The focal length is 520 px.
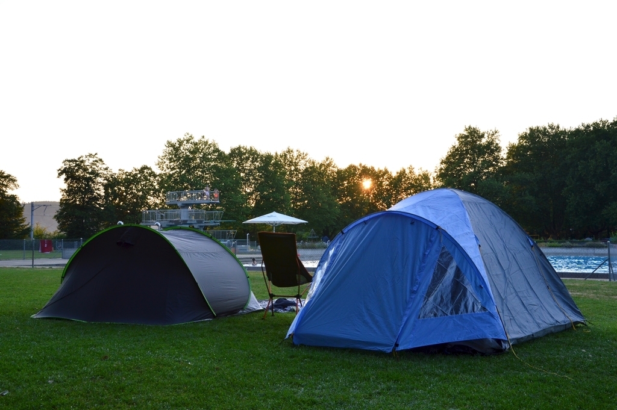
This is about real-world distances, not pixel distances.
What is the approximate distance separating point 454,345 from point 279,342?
81.9 inches

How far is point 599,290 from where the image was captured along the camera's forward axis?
38.2 ft

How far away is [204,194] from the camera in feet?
163

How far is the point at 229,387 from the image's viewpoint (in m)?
4.62

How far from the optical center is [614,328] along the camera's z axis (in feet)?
23.6

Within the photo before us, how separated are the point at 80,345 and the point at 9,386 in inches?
63.5

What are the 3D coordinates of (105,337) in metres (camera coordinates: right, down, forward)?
(-2.65, 1.73, 6.79)

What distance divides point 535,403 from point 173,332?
188 inches

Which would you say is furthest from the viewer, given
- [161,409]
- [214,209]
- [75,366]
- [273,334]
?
[214,209]

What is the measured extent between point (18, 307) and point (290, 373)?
682cm

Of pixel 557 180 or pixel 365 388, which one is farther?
pixel 557 180

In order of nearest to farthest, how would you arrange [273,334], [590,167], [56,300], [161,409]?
[161,409] → [273,334] → [56,300] → [590,167]

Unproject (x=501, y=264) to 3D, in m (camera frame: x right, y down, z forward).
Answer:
(2.43, 0.74, 6.55)

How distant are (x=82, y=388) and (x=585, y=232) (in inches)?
1972

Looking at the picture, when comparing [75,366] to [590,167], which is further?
[590,167]

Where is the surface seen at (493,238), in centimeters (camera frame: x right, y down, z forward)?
(242, 43, 680)

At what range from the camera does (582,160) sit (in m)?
43.2

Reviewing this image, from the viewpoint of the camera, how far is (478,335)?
5.59 metres

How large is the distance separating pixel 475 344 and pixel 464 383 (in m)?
1.16

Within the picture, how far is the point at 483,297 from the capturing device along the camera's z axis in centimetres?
575

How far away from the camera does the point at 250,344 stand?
21.1ft

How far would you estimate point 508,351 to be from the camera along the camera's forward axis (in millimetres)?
5801

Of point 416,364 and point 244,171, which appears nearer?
point 416,364
